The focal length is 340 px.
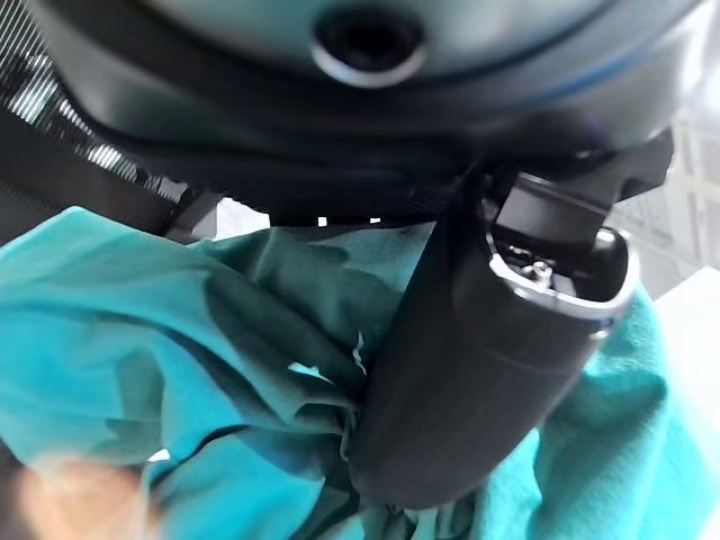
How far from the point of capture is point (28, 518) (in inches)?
4.65

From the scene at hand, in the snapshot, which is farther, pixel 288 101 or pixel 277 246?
pixel 277 246

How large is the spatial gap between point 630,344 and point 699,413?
2.5cm

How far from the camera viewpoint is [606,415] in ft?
0.281

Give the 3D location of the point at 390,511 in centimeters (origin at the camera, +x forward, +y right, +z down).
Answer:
(8.9, 0.4, 5.9)

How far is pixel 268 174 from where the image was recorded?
61 mm

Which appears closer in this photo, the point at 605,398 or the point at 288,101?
the point at 288,101

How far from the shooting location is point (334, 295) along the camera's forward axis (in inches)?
3.16

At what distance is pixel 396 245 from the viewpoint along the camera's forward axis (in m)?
0.084

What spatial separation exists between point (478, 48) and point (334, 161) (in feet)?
0.085

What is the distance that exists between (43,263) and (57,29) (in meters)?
0.077

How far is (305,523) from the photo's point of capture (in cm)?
8.3

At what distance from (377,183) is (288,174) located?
0.054ft

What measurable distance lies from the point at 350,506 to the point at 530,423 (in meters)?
0.051

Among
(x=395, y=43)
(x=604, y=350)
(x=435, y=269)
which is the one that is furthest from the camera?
(x=604, y=350)

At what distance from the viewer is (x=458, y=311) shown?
60 millimetres

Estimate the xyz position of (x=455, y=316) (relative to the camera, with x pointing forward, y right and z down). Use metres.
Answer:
(0.061, 0.014, 0.006)

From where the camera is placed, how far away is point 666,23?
0.038 metres

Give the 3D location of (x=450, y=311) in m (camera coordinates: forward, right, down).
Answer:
(0.061, 0.013, 0.005)

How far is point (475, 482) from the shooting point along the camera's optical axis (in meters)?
0.078

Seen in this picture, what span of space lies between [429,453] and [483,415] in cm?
1.7

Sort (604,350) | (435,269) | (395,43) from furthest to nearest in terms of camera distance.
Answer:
(604,350), (435,269), (395,43)

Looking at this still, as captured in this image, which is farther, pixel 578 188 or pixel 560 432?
pixel 560 432
